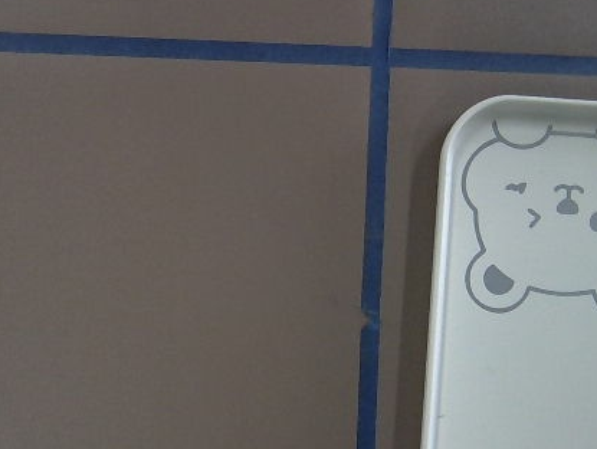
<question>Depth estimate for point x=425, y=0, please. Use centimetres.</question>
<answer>35.8 cm</answer>
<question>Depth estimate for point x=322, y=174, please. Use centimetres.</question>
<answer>35.1 cm</answer>
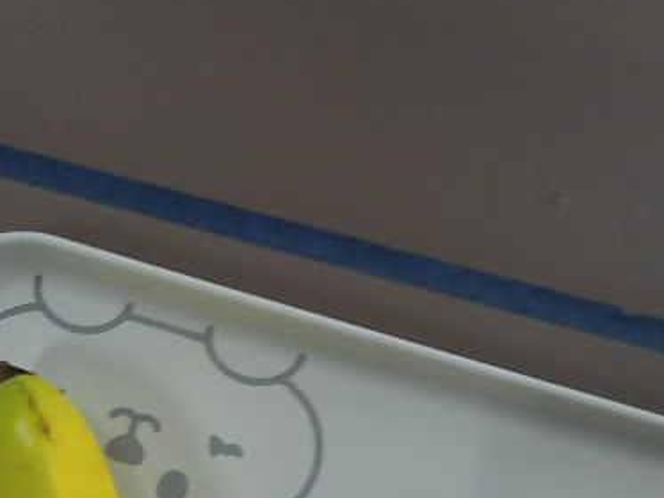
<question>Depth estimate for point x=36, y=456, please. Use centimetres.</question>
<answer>20.9 cm</answer>
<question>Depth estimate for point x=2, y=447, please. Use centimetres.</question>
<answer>21.0 cm</answer>
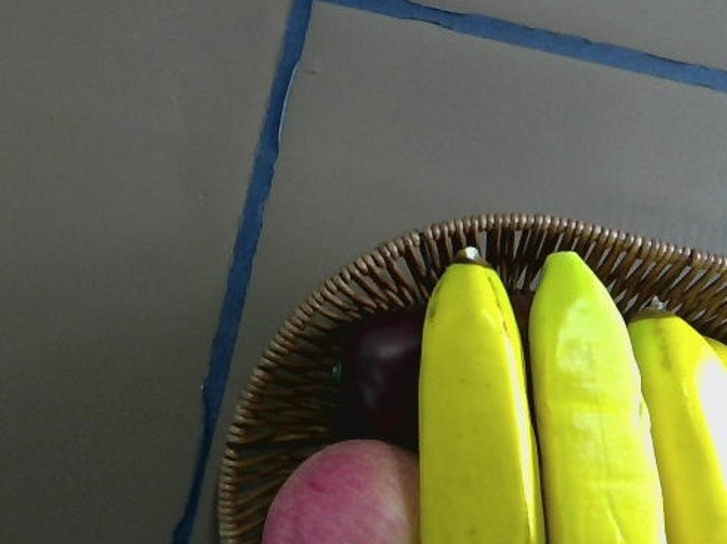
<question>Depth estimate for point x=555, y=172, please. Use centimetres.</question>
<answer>31.1 cm</answer>
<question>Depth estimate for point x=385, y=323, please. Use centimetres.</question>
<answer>26.7 cm</answer>
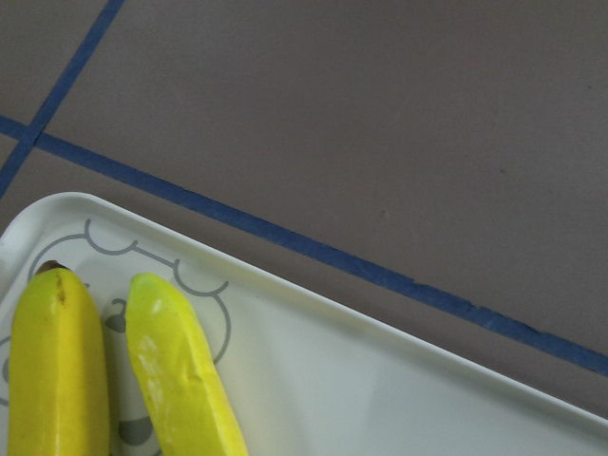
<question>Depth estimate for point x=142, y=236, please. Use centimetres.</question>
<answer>23.7 cm</answer>
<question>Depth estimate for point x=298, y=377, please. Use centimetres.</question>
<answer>21.8 cm</answer>
